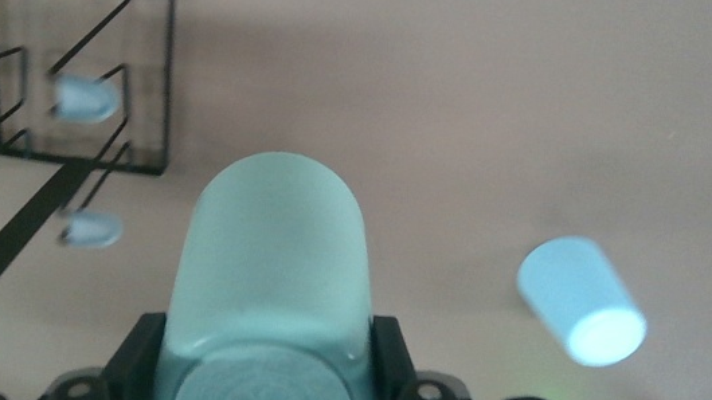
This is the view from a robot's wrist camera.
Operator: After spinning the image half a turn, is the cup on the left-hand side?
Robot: Yes
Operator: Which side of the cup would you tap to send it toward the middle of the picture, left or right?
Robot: Right
